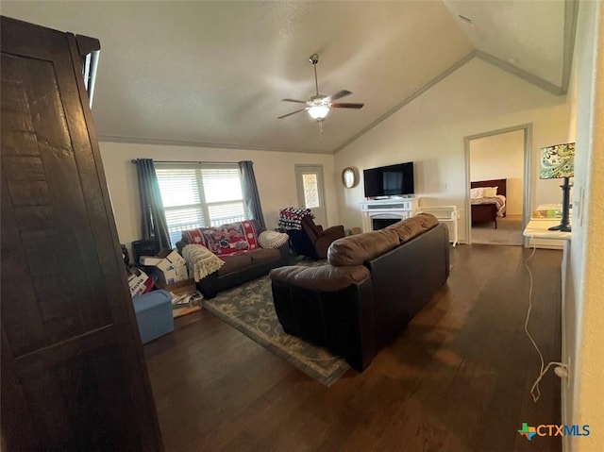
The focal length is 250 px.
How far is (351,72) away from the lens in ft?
12.7

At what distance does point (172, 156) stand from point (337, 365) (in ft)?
13.1

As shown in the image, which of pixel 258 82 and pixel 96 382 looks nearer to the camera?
pixel 96 382

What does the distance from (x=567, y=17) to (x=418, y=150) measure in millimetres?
3103

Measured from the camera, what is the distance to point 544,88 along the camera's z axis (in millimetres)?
3867

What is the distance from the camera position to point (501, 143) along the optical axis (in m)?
7.07

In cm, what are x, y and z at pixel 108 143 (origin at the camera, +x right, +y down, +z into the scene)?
(-276, -117, 356)

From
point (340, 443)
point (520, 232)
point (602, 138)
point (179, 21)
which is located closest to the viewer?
point (602, 138)

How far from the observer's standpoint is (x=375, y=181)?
598 centimetres

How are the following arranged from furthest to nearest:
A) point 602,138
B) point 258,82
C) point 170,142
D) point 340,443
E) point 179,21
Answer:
point 170,142, point 258,82, point 179,21, point 340,443, point 602,138

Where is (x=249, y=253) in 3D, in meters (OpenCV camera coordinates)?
(-0.83, 0.43, 3.96)

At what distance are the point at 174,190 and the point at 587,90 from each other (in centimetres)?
461

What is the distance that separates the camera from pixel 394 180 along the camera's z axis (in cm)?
569

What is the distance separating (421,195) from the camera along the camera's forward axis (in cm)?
546

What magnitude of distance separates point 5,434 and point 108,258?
507 mm

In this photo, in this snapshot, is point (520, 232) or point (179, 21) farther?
point (520, 232)

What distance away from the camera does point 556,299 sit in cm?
251

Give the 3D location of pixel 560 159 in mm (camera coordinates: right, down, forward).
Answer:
(1843, -478, 1787)

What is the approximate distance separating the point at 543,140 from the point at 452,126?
1372 mm

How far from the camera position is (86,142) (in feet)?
2.65

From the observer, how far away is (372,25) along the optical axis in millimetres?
3117

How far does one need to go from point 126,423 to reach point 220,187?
427cm

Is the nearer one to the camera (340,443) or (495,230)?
(340,443)
